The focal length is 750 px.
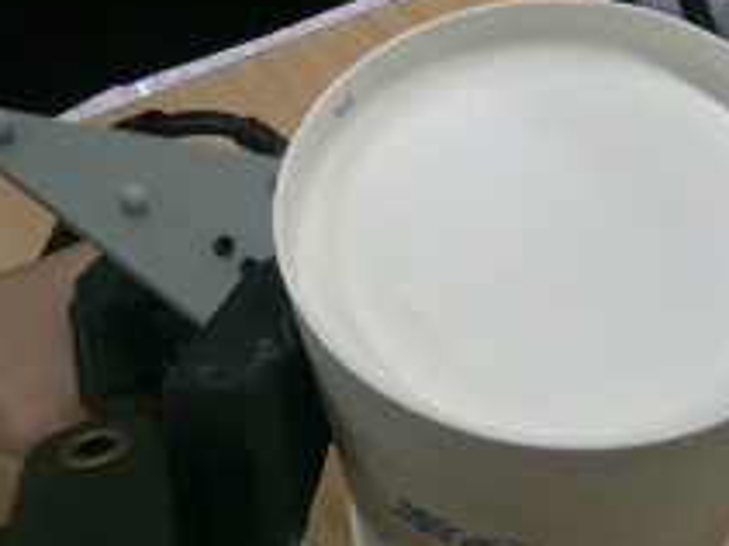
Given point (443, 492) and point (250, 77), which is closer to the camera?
point (443, 492)

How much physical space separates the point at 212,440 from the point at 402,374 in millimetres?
19

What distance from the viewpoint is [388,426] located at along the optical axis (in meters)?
0.063

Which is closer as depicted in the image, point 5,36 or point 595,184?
point 595,184

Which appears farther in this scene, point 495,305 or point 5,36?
point 5,36

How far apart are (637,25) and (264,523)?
0.213ft

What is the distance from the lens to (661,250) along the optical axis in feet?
0.222

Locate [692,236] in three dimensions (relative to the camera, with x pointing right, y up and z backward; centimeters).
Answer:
(3.1, 0.3, -6.8)

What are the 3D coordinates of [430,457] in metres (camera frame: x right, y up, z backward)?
(0.006, -0.015, -0.062)

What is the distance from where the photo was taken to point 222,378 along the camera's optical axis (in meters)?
0.071

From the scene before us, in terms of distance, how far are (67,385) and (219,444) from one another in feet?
0.606

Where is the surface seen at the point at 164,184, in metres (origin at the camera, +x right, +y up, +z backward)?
(-0.041, 0.019, -0.166)

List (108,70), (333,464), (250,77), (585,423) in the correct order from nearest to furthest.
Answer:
(585,423), (333,464), (250,77), (108,70)

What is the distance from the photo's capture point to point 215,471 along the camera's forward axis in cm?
7.2

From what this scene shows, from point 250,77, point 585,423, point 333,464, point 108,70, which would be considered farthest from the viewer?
point 108,70

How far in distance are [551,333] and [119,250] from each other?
0.378ft

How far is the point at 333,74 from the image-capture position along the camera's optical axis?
0.543 meters

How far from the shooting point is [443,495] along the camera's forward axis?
0.065 m

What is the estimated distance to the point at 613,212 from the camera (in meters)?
0.071

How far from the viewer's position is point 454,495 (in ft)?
0.211

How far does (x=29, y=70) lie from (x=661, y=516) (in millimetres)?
1342

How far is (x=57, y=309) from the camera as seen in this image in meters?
0.250
